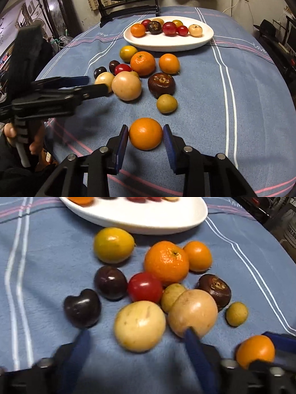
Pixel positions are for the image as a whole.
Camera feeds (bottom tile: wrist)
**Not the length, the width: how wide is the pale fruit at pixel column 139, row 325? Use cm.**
3.9 cm.

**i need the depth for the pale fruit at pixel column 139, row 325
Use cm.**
11.5 cm.

